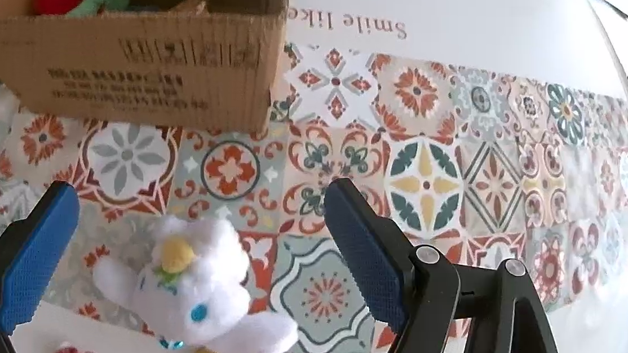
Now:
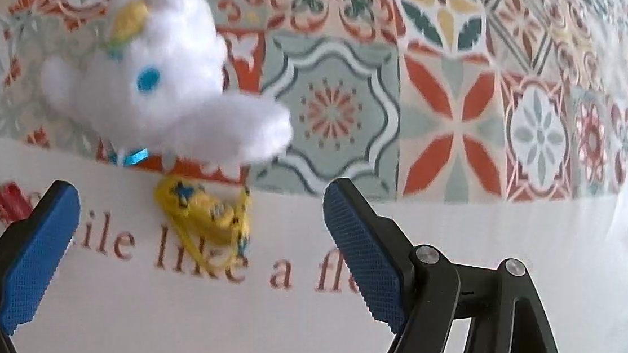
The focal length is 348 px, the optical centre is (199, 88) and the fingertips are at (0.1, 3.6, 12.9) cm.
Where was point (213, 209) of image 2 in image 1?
out of view
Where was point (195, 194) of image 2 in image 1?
out of view
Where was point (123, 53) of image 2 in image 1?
[177, 289]
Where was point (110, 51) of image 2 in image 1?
[164, 281]
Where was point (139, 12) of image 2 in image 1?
[186, 253]
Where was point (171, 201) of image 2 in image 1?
out of view
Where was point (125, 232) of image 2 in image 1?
out of view
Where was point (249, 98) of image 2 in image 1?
[269, 315]
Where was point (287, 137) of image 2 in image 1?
[294, 340]
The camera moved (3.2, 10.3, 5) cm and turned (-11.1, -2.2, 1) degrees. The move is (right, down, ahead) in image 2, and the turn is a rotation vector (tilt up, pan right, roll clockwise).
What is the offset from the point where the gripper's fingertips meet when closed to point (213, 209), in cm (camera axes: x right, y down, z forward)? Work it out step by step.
Same point in image 1: out of view, so can't triangulate
Estimated depth ≈ 16.8 cm
Right of the camera ≈ 0.7 cm
Down from the camera ≈ 6.1 cm
From the fingertips = (right, down, depth) - fingertips = (0.7, 6.1, 16.8) - (0.1, 3.6, 12.9) = (0.6, 2.5, 3.9) cm
If I closed now, would that point be between the fingertips? no
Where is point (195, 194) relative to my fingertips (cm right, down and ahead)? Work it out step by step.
Same point in image 1: out of view, so can't triangulate
Estimated depth ≈ 17.3 cm
Right of the camera ≈ -0.2 cm
Down from the camera ≈ 5.5 cm
From the fingertips = (right, down, depth) - fingertips = (-0.2, 5.5, 17.3) - (0.1, 3.6, 12.9) = (-0.3, 1.9, 4.4) cm
If I closed now, would that point be between the fingertips? no
